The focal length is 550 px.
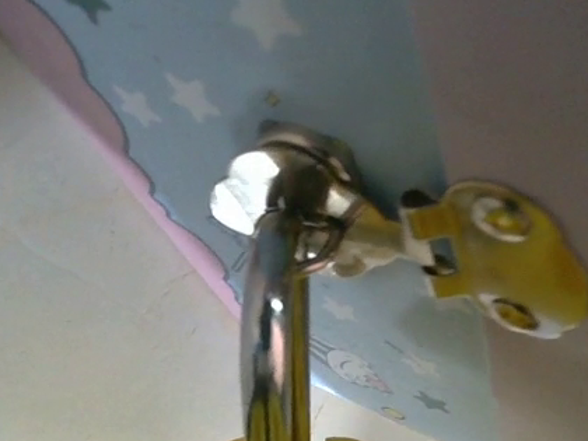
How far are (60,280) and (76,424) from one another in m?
0.028

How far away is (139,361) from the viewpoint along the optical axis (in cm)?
10.3

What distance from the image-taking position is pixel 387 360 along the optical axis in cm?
8.9

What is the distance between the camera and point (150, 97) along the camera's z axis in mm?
63

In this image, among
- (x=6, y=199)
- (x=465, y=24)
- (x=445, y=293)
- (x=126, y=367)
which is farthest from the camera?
(x=126, y=367)

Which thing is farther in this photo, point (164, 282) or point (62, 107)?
point (164, 282)

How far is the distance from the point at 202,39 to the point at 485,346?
1.84 inches

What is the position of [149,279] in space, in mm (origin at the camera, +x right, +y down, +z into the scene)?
(-27, 11, 101)

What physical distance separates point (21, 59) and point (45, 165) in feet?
0.049

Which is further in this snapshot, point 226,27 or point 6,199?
point 6,199

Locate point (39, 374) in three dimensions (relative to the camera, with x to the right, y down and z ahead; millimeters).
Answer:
(-41, 25, 86)

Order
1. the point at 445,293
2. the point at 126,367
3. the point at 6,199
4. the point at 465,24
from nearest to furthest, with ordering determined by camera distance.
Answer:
the point at 465,24 < the point at 445,293 < the point at 6,199 < the point at 126,367

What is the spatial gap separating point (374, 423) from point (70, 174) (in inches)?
6.06

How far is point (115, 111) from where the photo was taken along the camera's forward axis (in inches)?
2.80

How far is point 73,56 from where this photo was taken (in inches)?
2.55

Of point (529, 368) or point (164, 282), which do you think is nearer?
point (529, 368)

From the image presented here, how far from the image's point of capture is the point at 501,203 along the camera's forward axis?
0.044 metres

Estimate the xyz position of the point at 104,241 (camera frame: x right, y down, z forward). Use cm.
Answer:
(-3.2, 0.4, 9.1)

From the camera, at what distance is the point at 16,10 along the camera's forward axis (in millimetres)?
64

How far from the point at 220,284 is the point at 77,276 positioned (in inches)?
1.17

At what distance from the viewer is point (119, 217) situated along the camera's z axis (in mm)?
93

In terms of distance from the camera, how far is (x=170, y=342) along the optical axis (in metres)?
0.108

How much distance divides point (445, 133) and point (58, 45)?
0.155ft
